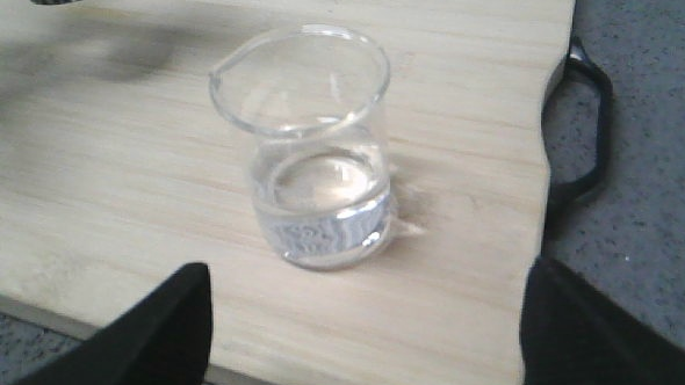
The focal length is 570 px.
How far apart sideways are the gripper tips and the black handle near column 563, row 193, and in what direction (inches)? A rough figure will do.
3 in right
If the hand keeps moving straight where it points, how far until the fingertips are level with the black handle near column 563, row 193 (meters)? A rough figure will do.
Roughly 0.08 m
